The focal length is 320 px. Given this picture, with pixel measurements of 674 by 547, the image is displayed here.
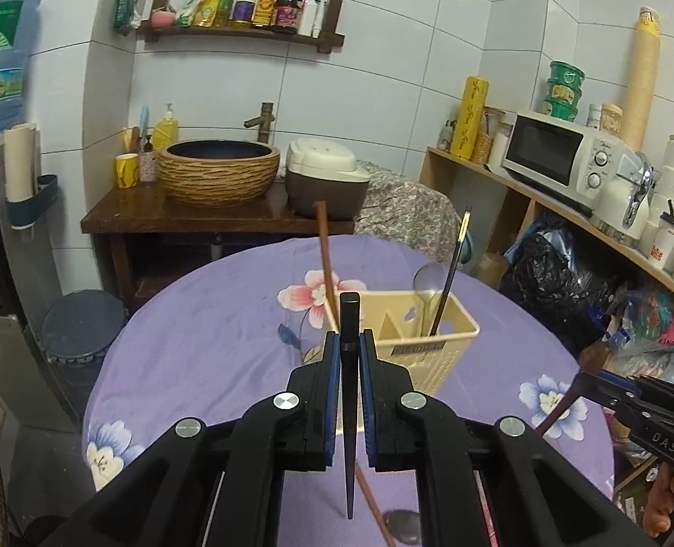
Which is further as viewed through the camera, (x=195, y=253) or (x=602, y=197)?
(x=195, y=253)

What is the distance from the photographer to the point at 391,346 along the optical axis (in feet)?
0.838

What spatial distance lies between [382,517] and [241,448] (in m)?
0.275

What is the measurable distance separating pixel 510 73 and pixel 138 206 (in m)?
1.472

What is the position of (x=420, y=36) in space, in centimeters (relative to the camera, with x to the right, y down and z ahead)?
(34.3, -99.5, 103.3)

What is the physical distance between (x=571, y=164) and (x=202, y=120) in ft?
4.188

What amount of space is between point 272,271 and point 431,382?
14.39 inches

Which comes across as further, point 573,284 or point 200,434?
point 573,284

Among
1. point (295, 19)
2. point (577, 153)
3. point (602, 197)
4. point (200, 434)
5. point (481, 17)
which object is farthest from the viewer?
point (481, 17)

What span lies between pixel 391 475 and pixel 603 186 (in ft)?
2.937

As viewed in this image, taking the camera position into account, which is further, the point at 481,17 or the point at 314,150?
the point at 481,17

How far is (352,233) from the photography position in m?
0.902

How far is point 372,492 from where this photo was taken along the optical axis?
0.878 ft

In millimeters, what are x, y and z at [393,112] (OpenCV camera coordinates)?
(234, -677, 1202)

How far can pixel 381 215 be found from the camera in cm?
92.4

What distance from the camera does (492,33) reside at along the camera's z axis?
3.395 ft

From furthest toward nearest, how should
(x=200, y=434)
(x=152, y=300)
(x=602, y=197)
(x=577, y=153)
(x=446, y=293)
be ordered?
(x=577, y=153) > (x=602, y=197) > (x=152, y=300) > (x=446, y=293) > (x=200, y=434)

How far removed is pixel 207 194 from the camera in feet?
2.527

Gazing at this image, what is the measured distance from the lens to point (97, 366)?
0.603 metres

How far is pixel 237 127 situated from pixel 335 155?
531mm

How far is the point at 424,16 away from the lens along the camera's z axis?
0.982 m

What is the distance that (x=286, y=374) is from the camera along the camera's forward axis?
0.386m

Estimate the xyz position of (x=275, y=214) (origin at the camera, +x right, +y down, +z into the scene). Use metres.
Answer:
(-0.169, -0.160, 0.843)
